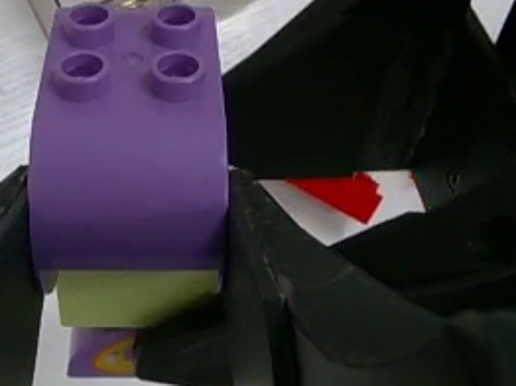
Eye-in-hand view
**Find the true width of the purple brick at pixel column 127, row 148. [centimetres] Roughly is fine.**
Roughly 3 cm.

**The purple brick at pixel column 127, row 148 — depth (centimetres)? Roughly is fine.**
Roughly 12 cm.

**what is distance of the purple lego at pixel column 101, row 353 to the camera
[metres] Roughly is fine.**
Roughly 0.17 m.

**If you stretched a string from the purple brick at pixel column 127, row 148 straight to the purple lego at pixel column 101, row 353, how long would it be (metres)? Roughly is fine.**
Roughly 0.07 m.

